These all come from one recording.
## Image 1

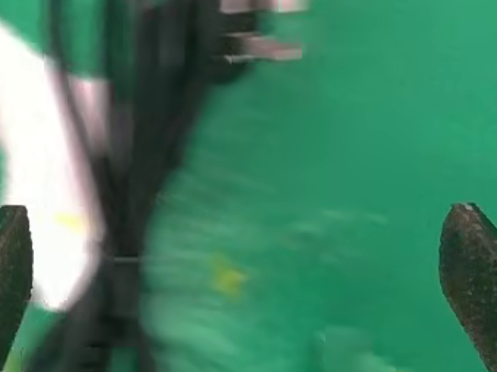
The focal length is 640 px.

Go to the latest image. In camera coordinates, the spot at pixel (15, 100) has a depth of 22 centimeters.
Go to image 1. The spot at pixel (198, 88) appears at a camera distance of 20 centimeters.
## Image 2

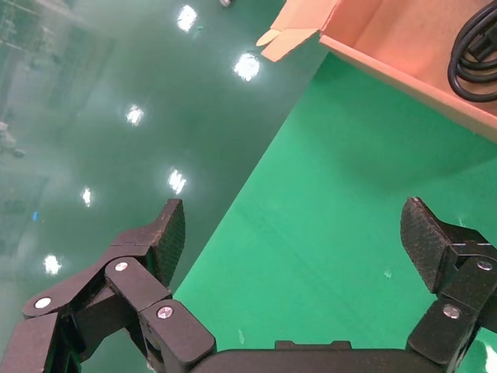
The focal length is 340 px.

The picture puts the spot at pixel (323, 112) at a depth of 35 centimeters.
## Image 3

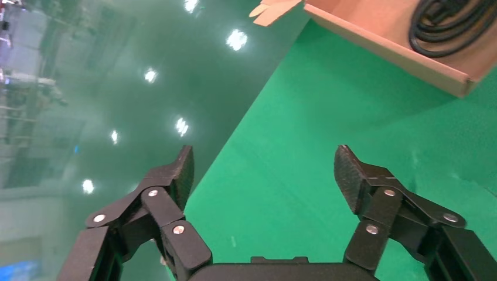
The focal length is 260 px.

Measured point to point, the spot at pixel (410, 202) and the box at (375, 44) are 21 centimeters apart.
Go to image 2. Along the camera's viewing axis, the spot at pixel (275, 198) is 38 centimeters out.
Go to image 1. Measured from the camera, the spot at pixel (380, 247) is 22 centimeters away.
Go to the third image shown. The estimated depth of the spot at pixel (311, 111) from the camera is 33 centimeters.
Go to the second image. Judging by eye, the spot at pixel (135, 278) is 10 centimeters from the camera.
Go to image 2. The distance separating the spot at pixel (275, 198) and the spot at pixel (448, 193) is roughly 18 centimeters.
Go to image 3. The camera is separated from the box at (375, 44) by 26 centimeters.
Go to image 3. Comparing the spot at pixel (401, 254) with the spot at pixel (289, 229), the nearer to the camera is the spot at pixel (401, 254).
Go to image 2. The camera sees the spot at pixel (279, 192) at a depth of 38 centimeters.
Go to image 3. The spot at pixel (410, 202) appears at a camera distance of 11 centimeters.
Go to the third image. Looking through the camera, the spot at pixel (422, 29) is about 25 centimeters away.
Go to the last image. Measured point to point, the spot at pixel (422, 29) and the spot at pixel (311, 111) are 14 centimeters apart.
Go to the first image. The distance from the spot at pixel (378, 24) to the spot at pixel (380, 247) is 7 centimeters.
